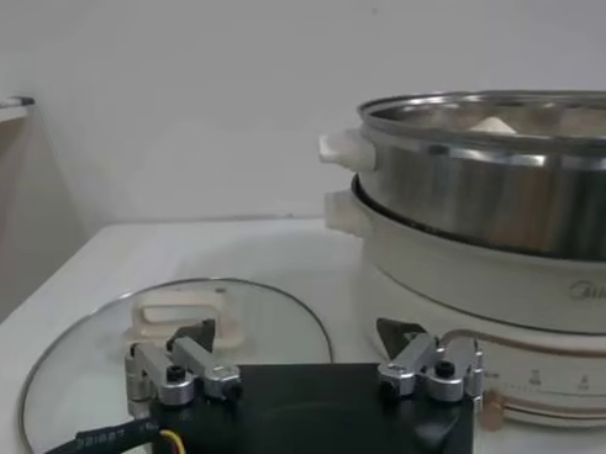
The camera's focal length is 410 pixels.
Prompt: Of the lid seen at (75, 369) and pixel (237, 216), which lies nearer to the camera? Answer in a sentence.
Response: Checking the lid seen at (75, 369) against pixel (237, 216), the one with less depth is the lid seen at (75, 369).

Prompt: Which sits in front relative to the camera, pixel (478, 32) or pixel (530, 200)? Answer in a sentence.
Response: From the camera's viewpoint, the closer of pixel (478, 32) and pixel (530, 200) is pixel (530, 200).

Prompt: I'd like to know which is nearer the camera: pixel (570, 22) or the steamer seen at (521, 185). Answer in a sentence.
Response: Pixel (570, 22) and the steamer seen at (521, 185) differ in depth, and the closer of them is the steamer seen at (521, 185).

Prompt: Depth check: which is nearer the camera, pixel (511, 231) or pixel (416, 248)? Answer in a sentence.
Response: Measured from the camera, the closer of pixel (511, 231) and pixel (416, 248) is pixel (511, 231).

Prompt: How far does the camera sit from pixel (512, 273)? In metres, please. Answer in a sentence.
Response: The scene depth at pixel (512, 273) is 0.271m.

